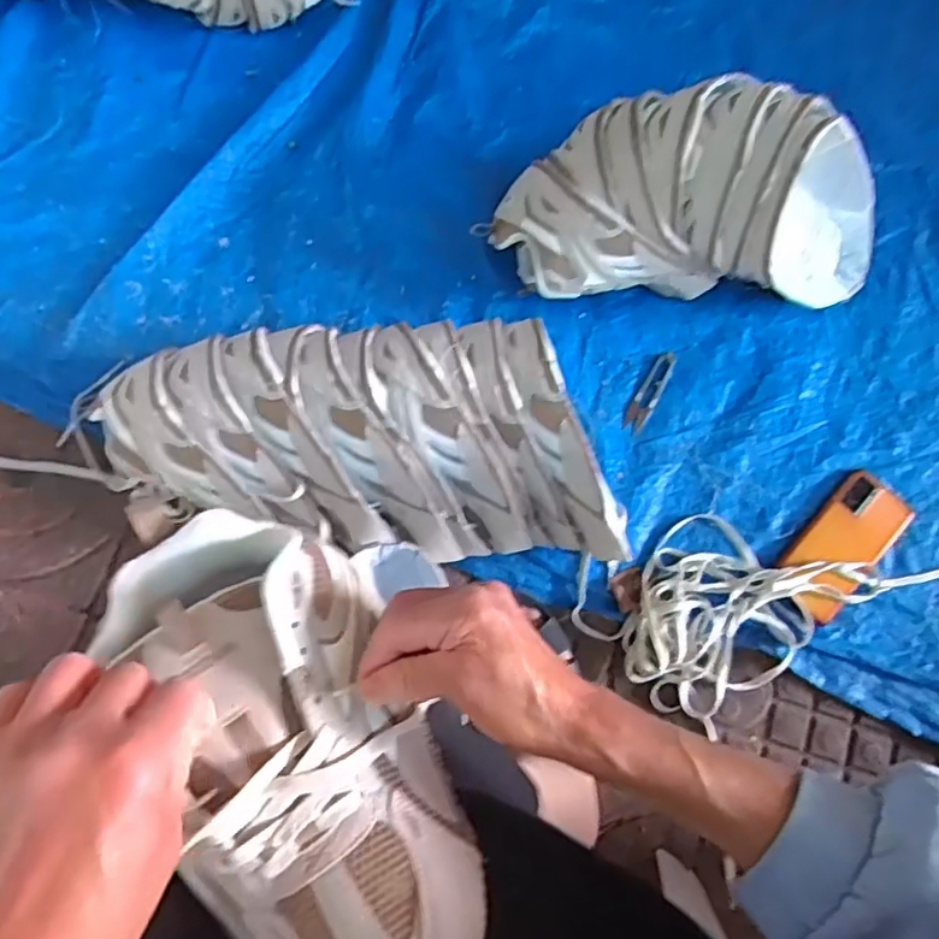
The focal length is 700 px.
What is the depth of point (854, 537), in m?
0.717
